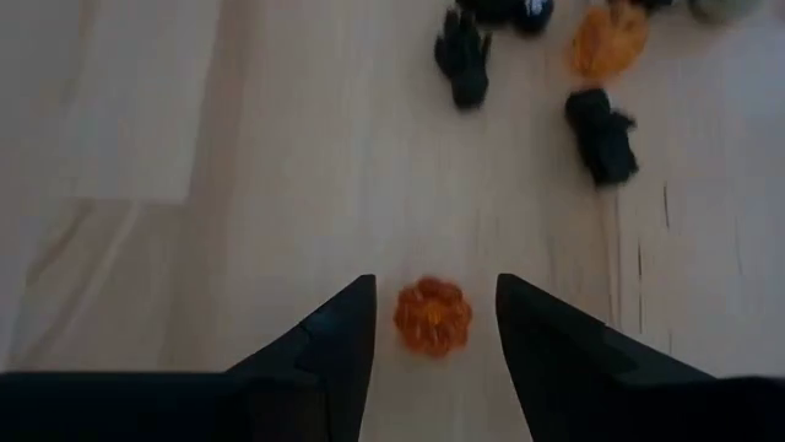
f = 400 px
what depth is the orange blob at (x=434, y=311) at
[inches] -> 4.6 inches
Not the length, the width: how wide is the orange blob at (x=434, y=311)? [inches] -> 0.8 inches
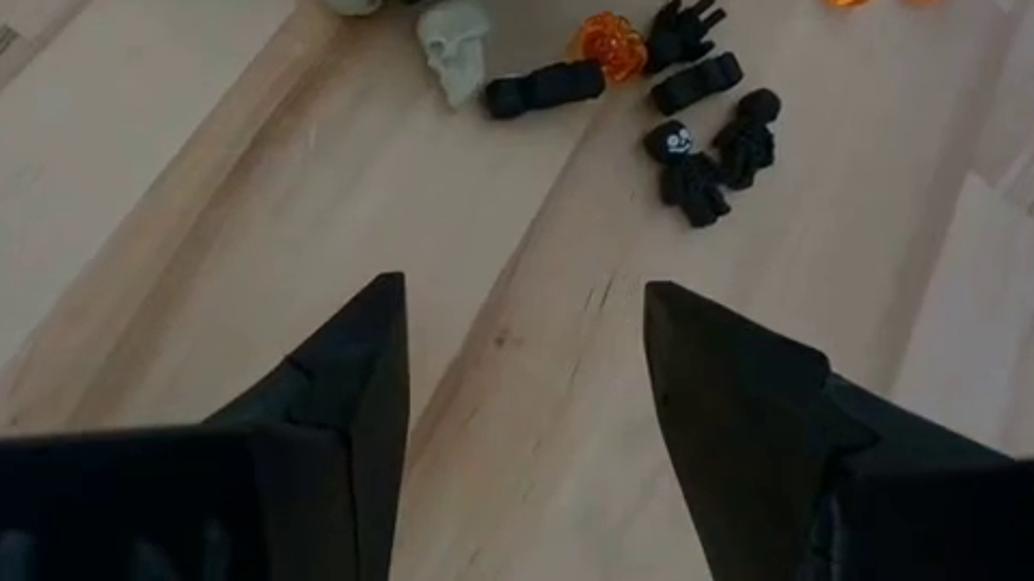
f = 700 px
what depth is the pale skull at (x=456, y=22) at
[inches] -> 7.9 inches
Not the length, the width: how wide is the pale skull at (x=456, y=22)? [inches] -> 0.8 inches
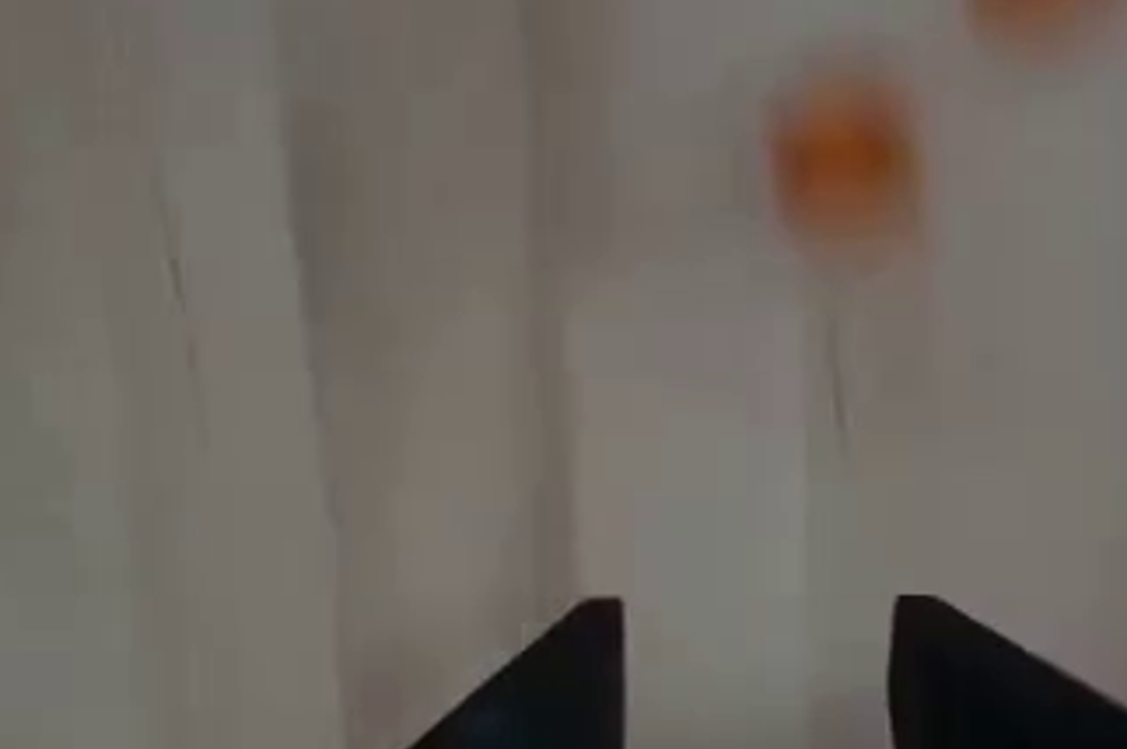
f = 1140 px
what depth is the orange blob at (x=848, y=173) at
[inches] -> 7.2 inches
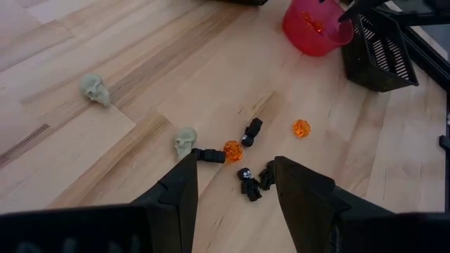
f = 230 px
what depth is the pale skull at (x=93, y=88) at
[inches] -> 8.1 inches
